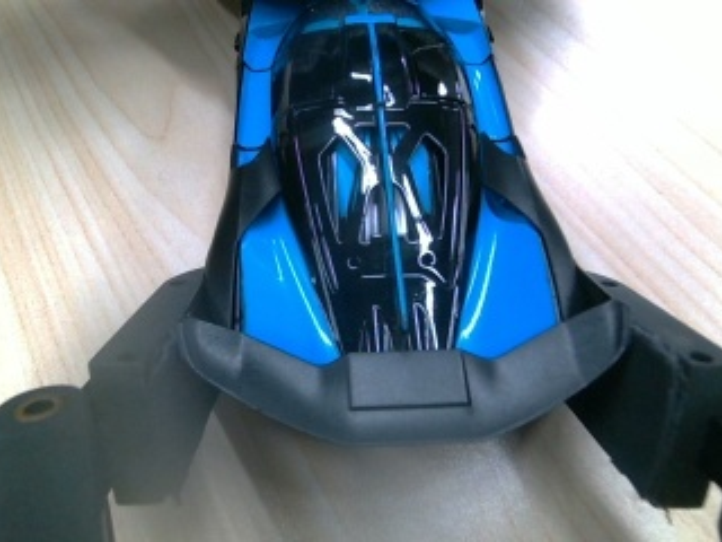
So how far away from us is the point at x=443, y=247 in this picture? 87 millimetres
distance the point at x=199, y=263 and the point at x=479, y=68 82 millimetres
What's the camera depth reading for the point at x=30, y=364? 103 millimetres
how far away is the point at x=30, y=364 from the point at x=84, y=114 78 millimetres
Which sits further from the lens, the point at x=84, y=114 or the point at x=199, y=263? the point at x=84, y=114
how far past the point at x=687, y=436 is the point at x=479, y=68, depth-wise 54 millimetres
The point at x=71, y=260 is how far from the camera? 117 millimetres
Measure the point at x=71, y=260 to the point at x=443, y=247, straight line. 90 millimetres
